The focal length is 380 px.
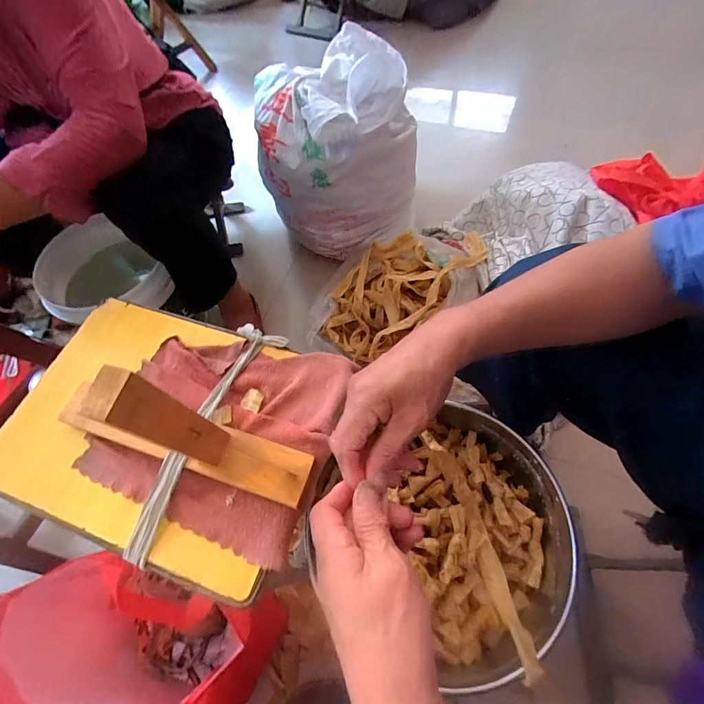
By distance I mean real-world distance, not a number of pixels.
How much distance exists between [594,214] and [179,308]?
88.0 cm

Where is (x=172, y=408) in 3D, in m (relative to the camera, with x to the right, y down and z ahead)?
(-0.124, 0.039, 0.264)

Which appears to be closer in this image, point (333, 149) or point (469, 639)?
point (469, 639)

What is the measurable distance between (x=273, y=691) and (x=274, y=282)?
90.3 centimetres

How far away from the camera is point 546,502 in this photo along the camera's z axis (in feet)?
1.501

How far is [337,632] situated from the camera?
21.8 cm

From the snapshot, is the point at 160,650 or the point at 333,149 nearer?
the point at 160,650

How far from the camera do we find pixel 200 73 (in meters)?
1.552

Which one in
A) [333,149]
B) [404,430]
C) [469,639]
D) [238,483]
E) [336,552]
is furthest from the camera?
[333,149]

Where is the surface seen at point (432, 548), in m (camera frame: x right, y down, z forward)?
(0.095, 0.233, 0.453)

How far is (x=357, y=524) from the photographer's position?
260mm

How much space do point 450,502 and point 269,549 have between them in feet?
0.818

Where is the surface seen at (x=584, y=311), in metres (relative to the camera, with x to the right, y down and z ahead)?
(0.201, -0.035, 0.332)

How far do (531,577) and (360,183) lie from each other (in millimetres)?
739

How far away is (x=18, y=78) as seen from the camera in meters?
0.570

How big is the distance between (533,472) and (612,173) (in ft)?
2.572

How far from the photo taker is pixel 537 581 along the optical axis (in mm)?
446

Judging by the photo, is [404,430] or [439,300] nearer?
[404,430]

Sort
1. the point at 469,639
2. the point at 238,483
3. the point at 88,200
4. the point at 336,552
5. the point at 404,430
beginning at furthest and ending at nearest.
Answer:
the point at 88,200
the point at 469,639
the point at 238,483
the point at 404,430
the point at 336,552

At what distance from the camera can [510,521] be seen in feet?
1.539

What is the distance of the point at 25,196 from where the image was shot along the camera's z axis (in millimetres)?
474

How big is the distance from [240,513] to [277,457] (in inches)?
2.29

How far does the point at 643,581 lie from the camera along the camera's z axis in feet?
1.896
